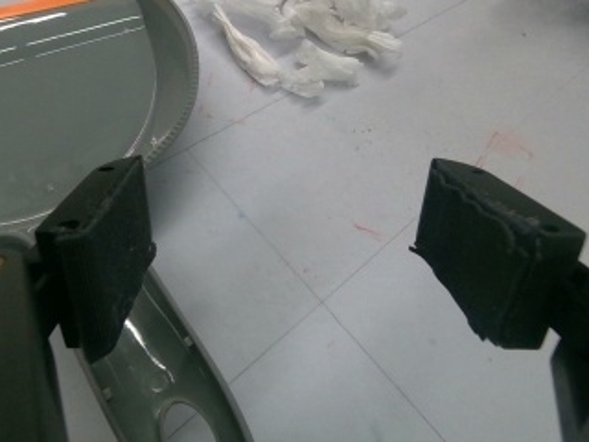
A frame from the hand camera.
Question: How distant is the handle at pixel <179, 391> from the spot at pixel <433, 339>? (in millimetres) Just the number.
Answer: 99

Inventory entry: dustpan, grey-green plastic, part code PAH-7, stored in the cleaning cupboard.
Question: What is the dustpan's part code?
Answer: The dustpan's part code is PAH-7.

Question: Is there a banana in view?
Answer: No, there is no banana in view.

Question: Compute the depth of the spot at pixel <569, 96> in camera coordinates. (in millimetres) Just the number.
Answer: 265

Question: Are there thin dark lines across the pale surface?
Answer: Yes, there are.

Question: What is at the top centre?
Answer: It is some crumpled white material that looks like tissue or thin cloth.

